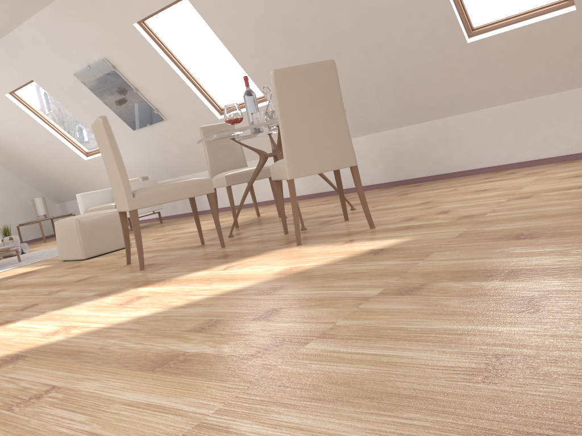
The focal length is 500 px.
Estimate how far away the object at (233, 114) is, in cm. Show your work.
Opposite edges: (235, 103), (235, 128)
Real span ≈ 17.7 cm
Span in pixels = 128 - 103 = 25 px
Depth = focal length · real span / span in pixels = 500 · 17.7 / 25 = 354.0 cm
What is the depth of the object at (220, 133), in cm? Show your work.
Opposite edges: (205, 136), (235, 132)
Real span ≈ 22.4 cm
Span in pixels = √((235 - 205)² + (136 - 132)²) = 30 px
Depth = focal length · real span / span in pixels = 500 · 22.4 / 30 = 373.3 cm
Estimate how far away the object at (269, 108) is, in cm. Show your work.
Opposite edges: (267, 85), (267, 121)
Real span ≈ 27.7 cm
Span in pixels = 121 - 85 = 36 px
Depth = focal length · real span / span in pixels = 500 · 27.7 / 36 = 384.7 cm
